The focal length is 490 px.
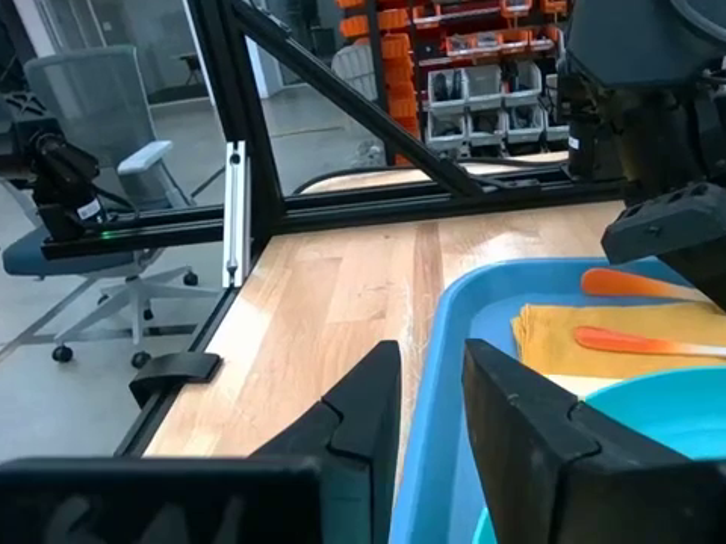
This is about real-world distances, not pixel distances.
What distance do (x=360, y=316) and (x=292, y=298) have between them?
0.235ft

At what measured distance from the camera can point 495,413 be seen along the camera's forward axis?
0.081 metres

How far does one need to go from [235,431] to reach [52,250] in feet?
1.409

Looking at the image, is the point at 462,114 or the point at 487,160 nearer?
the point at 487,160

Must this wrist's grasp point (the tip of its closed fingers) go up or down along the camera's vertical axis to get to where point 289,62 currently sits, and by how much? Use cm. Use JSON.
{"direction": "up", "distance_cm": 21.6}

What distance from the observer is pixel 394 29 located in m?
2.187

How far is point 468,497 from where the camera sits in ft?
0.737

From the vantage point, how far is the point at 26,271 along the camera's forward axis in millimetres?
1646

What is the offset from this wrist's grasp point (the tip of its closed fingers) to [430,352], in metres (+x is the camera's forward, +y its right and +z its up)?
(0.186, 0.026, -0.030)

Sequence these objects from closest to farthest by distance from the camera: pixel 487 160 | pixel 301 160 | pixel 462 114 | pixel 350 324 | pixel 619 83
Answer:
pixel 619 83
pixel 350 324
pixel 487 160
pixel 462 114
pixel 301 160

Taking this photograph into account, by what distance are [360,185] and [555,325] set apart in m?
0.371

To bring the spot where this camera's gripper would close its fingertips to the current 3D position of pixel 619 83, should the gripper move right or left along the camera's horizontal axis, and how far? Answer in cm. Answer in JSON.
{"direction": "right", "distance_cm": 9.9}

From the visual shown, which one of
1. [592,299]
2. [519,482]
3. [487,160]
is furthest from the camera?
[487,160]

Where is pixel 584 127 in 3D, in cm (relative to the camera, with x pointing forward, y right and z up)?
(47.2, 21.9, 14.2)

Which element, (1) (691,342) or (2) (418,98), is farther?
(2) (418,98)

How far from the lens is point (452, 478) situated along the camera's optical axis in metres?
0.233

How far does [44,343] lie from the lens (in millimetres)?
2053

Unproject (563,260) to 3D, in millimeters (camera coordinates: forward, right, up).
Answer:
(349, 146, 8)

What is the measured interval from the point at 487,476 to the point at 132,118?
2.079m

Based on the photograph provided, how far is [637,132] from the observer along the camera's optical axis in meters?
0.271

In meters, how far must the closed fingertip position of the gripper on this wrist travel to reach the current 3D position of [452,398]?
0.174

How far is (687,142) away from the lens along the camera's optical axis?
0.262m

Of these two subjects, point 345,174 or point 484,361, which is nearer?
point 484,361

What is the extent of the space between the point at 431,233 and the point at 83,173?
0.407 meters

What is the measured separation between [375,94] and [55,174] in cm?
199.9

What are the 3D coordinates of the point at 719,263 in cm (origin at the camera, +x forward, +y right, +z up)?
(28.0, 21.2, 0.5)

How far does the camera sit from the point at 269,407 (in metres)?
0.307
